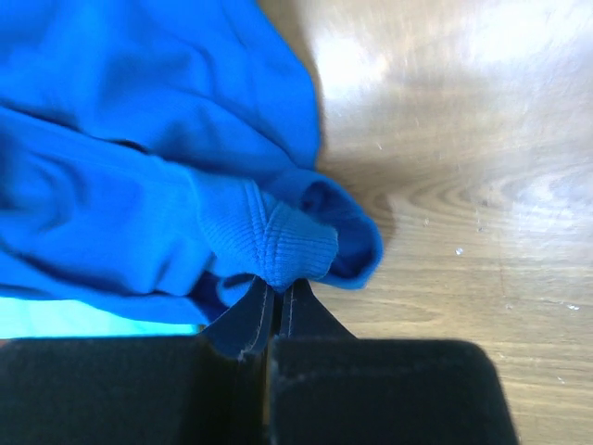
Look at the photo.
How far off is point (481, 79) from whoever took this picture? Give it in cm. 17.6 cm.
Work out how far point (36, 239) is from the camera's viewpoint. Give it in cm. 24.0 cm.
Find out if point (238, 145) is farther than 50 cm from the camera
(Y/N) N.
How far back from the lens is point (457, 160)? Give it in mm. 192 mm.
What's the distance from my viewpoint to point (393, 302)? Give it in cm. 23.3 cm.
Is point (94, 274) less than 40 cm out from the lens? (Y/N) Y.
